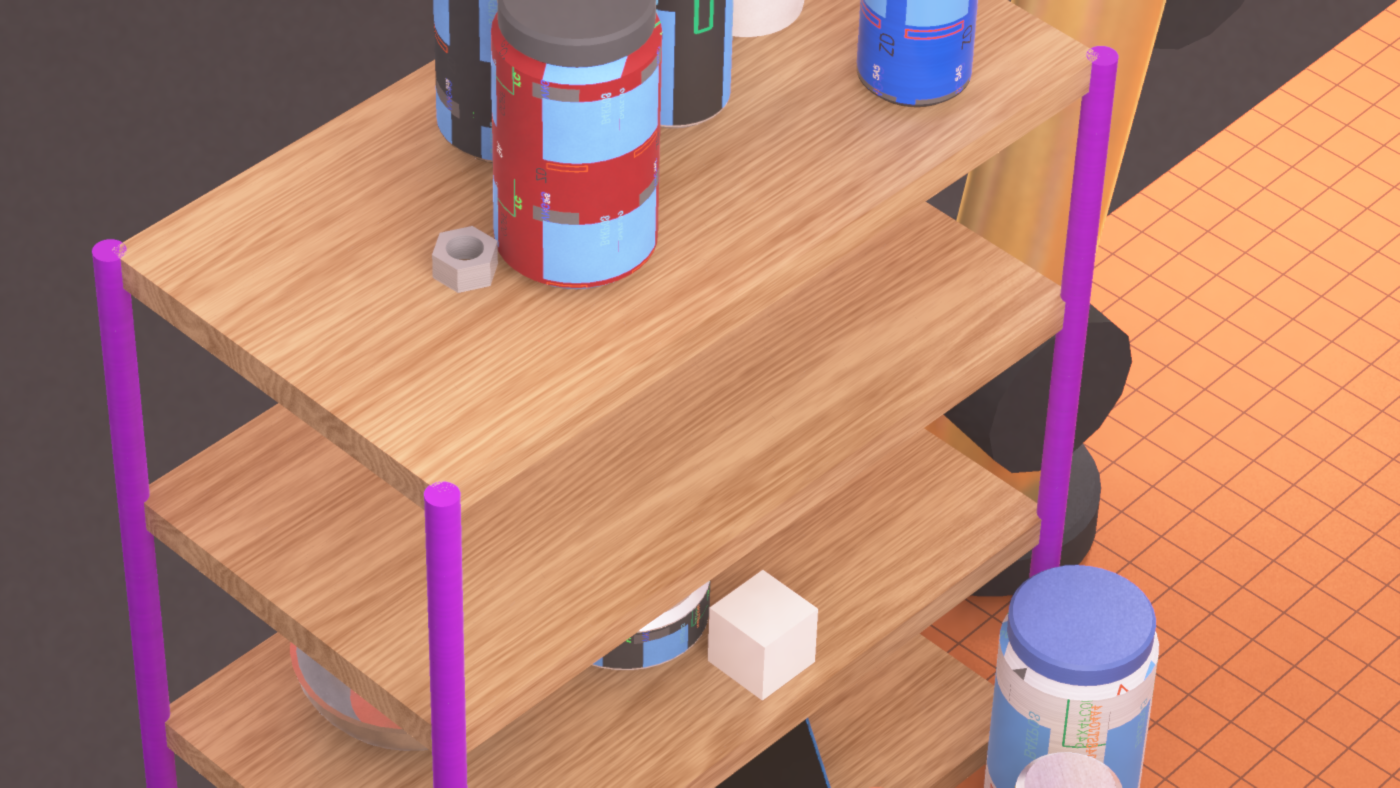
Looking at this photo, what's the depth of the nut seen at 465,249?
1) 3.32 m
2) 1.80 m
Answer:
2)
Can you tell how far the cube seen at 762,634 is from the camera?
1) 2.00 m
2) 1.04 m
Answer:
1)
How far off is the jar seen at 1073,674 from whoever took this picture?
1) 2.07 m
2) 3.43 m
Answer:
1)
Let me know the depth of the spot at pixel 620,86.
1) 1.72 m
2) 3.59 m
Answer:
1)
